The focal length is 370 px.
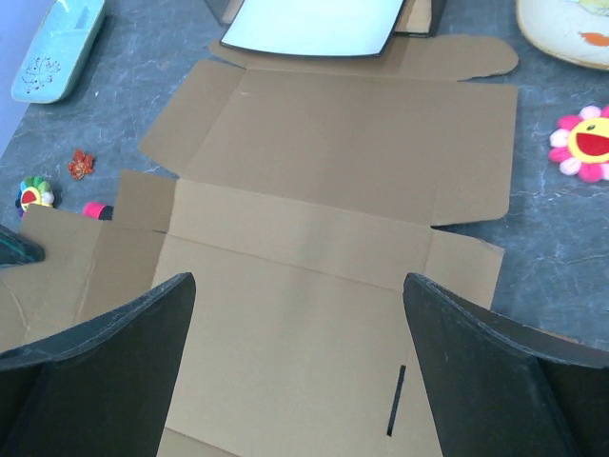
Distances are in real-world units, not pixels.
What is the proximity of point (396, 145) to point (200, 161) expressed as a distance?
0.787 ft

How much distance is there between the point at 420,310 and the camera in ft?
0.422

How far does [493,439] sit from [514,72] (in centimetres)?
39.7

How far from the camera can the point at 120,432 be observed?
90mm

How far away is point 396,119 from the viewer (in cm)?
40.1

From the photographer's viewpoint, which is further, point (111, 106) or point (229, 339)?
point (111, 106)

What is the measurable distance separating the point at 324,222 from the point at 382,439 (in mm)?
207

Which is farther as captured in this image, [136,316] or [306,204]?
[306,204]

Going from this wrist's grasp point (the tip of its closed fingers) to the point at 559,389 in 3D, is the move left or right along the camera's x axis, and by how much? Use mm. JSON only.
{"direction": "right", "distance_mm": 44}

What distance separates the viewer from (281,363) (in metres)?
0.364

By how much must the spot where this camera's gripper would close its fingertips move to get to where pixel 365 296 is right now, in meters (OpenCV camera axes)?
(0.062, 0.043, 0.207)

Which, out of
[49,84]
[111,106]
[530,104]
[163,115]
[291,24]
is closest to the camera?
[530,104]

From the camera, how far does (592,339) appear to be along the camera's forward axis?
29.1cm

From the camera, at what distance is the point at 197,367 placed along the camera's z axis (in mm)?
388

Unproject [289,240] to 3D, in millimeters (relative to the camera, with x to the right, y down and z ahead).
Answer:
(-14, 12, 398)

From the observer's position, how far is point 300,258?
1.276 feet

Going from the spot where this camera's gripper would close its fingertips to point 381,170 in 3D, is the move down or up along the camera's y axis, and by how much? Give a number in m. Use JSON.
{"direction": "up", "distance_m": 0.082}

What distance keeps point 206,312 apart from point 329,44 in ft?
1.075

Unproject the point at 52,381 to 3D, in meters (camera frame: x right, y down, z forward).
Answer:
(-0.045, 0.027, 0.066)

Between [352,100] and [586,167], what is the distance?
9.30 inches

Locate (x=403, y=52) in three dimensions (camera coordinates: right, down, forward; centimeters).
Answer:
(11.5, -20.1, 42.2)

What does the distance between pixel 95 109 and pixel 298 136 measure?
35.3 cm

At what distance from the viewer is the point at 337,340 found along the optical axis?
13.88 inches

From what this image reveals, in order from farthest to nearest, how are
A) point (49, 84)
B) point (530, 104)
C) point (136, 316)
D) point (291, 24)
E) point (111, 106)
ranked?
point (49, 84) > point (111, 106) > point (291, 24) > point (530, 104) > point (136, 316)

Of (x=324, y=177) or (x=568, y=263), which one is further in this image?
(x=324, y=177)

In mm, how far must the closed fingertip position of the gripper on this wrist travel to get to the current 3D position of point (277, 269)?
246

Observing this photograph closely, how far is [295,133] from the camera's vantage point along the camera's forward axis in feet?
1.435
